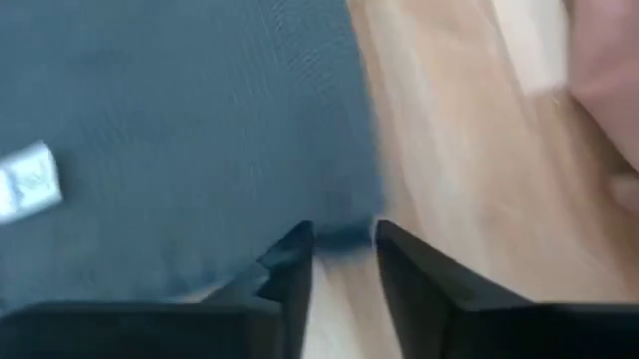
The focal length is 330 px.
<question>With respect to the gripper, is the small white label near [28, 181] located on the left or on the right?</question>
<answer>left</answer>
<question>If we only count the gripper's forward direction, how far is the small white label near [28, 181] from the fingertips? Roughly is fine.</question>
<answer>0.05 m</answer>
